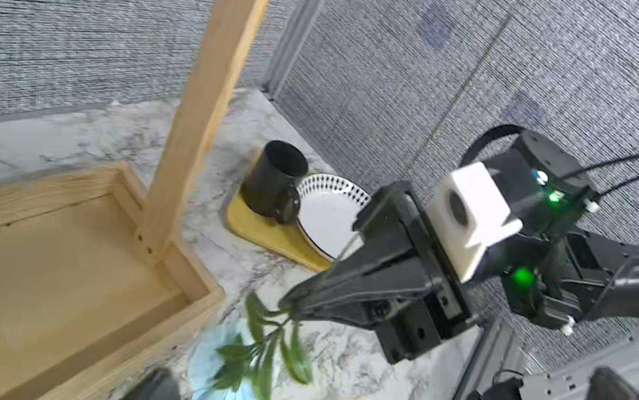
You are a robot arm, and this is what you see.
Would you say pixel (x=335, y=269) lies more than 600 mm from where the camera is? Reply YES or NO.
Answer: NO
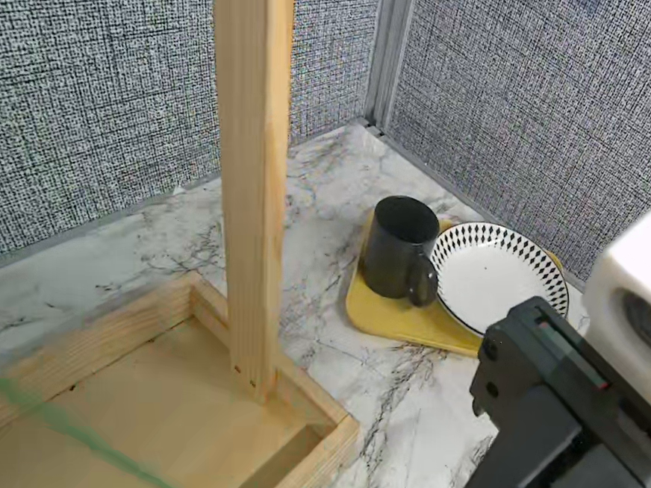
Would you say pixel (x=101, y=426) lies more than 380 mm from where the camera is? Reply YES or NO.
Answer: YES
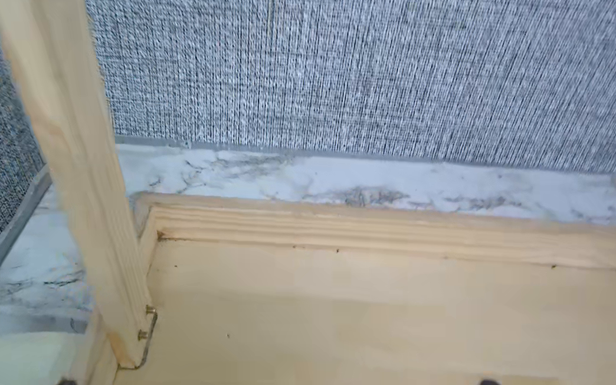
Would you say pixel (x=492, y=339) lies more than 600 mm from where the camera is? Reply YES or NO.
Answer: NO
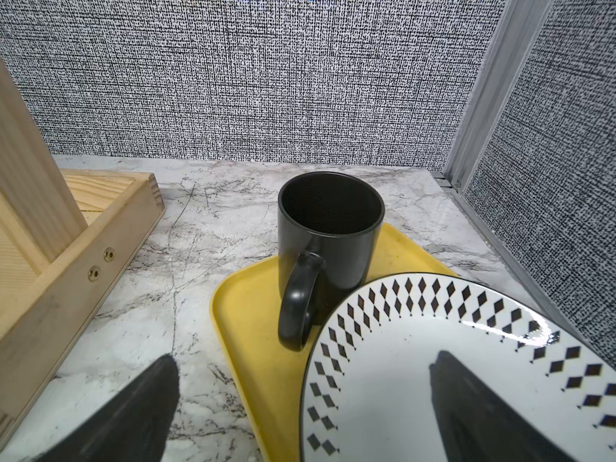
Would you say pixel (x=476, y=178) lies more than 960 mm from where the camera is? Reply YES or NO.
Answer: NO
